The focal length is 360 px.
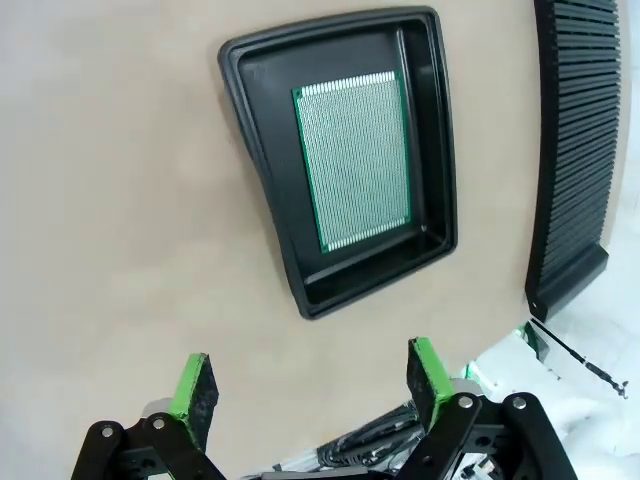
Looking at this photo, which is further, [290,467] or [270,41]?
[290,467]

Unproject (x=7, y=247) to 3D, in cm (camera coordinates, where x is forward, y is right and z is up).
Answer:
(16.5, -19.4, -0.2)

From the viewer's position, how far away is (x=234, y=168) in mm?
210

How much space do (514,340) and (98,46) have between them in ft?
2.67

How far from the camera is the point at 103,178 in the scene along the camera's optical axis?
17.9cm

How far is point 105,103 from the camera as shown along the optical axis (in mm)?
162

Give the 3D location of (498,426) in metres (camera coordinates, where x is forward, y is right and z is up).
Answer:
(0.089, 0.053, -0.054)

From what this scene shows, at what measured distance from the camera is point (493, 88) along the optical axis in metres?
0.26

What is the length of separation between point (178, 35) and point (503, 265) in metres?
0.38

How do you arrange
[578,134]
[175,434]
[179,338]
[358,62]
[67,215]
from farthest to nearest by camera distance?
[578,134] > [179,338] > [358,62] > [67,215] > [175,434]

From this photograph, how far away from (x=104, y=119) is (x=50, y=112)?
0.03 meters

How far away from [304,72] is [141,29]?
0.322 feet

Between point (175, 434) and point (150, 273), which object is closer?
point (175, 434)

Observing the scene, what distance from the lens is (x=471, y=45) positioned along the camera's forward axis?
0.23 metres

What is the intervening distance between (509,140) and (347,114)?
172mm

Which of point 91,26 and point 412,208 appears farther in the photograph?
point 412,208

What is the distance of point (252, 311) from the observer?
261mm

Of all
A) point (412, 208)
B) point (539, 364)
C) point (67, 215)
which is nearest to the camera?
point (67, 215)

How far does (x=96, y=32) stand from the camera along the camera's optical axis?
0.14 metres

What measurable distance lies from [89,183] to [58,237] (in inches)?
1.60

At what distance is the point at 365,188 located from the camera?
25.1 centimetres

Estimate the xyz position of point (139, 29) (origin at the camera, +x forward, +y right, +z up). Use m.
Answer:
(0.152, -0.095, 0.114)

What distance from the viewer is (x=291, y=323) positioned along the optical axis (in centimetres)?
28.0
